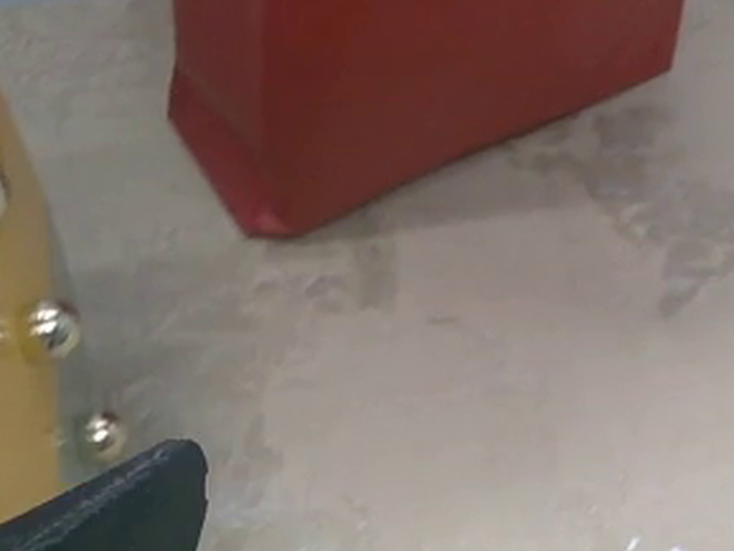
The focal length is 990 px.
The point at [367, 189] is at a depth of 21.9 in.
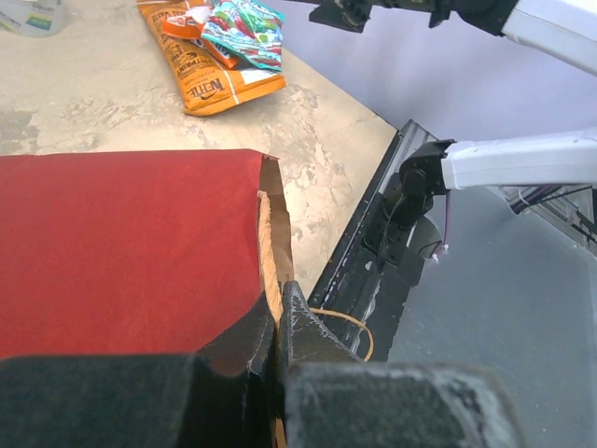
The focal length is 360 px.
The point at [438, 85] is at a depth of 29.1 in.
